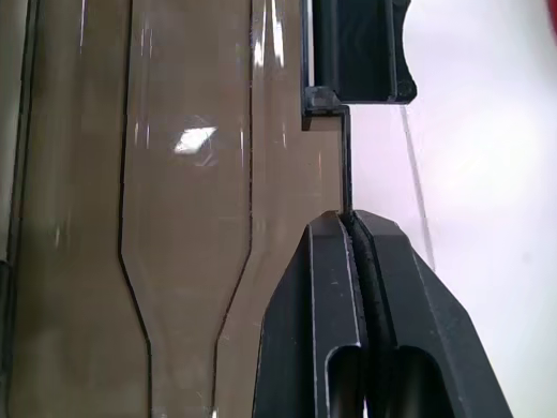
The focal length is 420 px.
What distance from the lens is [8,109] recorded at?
0.129 m

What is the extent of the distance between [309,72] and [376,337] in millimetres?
67

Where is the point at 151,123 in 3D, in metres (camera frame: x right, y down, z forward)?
(-0.043, -0.029, 0.142)

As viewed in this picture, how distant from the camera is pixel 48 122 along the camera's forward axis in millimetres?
134

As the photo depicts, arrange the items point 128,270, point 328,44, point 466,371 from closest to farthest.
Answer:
point 466,371 → point 328,44 → point 128,270

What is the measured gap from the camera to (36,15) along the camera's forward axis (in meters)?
0.143

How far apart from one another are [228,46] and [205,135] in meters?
0.035

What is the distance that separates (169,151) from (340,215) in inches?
2.89

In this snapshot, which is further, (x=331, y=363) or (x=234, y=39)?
(x=234, y=39)

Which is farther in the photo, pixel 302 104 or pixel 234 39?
pixel 234 39

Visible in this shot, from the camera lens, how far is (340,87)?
0.330ft

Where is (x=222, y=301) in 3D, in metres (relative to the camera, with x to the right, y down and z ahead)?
(-0.019, 0.031, 0.142)

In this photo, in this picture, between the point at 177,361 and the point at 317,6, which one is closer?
the point at 317,6

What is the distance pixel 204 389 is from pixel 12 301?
6.5 centimetres

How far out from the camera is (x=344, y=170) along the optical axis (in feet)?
0.362

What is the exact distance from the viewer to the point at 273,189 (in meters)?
0.149

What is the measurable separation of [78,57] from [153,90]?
0.086 ft

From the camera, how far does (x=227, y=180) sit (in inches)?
5.73

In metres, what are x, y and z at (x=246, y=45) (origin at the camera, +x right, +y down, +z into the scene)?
(-0.012, -0.060, 0.154)

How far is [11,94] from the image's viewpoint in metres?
0.130

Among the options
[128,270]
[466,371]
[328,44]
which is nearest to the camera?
[466,371]

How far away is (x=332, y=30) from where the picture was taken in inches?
4.00

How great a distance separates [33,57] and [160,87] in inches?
1.56
